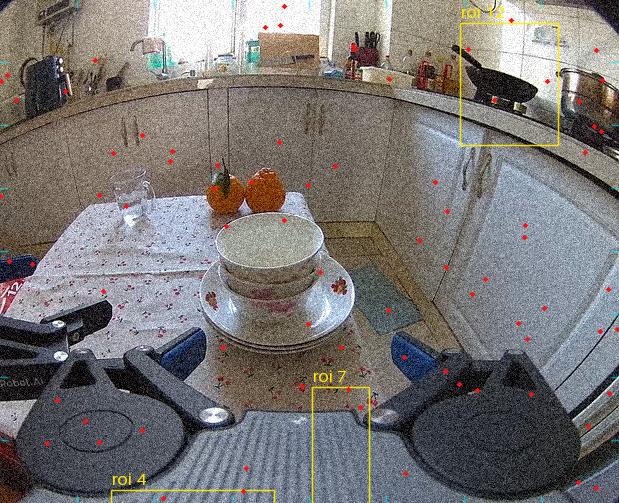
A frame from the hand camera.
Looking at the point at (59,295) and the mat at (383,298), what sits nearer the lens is the point at (59,295).
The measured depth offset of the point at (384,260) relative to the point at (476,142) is 74 cm.
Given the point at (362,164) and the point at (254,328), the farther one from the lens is the point at (362,164).
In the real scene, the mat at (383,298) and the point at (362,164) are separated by 66 cm, point to point.
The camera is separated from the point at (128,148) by 108 cm.
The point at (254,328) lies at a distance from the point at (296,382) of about 8 cm.
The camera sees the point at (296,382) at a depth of 28 cm.
